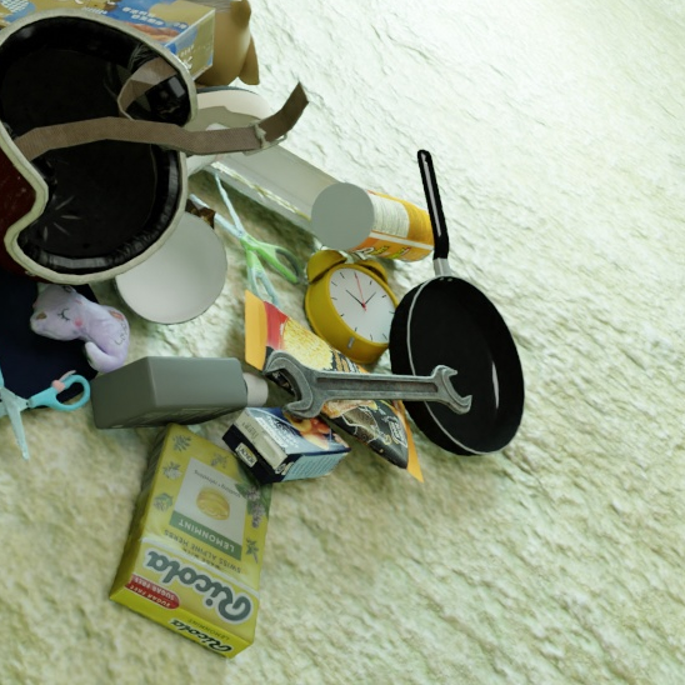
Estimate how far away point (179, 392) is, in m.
1.023
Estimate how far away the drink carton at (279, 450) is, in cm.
107.4
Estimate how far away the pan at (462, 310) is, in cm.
130.2
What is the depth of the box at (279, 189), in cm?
134.1
